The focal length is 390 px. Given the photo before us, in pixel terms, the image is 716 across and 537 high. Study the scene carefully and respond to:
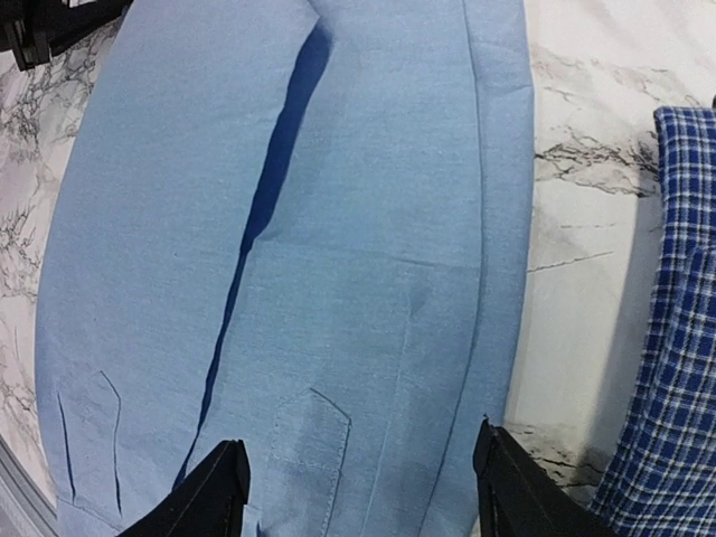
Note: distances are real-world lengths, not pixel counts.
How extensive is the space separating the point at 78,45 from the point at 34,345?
262mm

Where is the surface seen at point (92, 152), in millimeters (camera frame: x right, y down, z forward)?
(-159, -70, 195)

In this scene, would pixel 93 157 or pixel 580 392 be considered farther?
pixel 93 157

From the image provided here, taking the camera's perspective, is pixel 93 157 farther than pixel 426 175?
Yes

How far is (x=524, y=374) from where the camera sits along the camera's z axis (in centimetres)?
12.1

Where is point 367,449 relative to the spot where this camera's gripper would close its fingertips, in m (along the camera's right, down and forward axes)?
(0.006, 0.019, 0.043)

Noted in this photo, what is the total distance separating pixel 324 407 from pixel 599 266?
11.5 cm

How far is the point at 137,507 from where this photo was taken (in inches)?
6.76

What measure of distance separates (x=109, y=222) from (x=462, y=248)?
0.184m

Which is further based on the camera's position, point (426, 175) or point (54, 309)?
point (54, 309)

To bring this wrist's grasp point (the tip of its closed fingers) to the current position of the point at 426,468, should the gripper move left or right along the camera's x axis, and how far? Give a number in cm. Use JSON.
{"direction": "right", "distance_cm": 2.8}

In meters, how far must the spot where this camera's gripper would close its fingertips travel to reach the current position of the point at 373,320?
0.057

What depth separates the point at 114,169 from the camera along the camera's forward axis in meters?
0.188

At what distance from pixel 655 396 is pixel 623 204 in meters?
0.075

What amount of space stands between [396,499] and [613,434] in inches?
3.38

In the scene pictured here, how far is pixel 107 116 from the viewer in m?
0.194

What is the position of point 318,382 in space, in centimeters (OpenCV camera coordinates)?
(-1.2, 4.6, 14.6)

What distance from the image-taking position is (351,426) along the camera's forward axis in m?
0.140

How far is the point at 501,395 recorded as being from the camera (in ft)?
0.402

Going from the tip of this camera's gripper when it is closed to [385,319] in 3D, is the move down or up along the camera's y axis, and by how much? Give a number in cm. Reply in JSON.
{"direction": "up", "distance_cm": 3.2}

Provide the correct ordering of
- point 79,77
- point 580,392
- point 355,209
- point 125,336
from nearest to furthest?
point 580,392, point 355,209, point 125,336, point 79,77

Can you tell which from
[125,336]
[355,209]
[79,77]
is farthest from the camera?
[79,77]

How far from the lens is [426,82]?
0.466 ft

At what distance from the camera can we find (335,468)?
0.140m

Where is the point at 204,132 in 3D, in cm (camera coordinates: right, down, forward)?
(-7.0, -6.5, 17.1)

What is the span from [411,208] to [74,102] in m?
0.281

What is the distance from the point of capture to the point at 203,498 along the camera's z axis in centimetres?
6.5
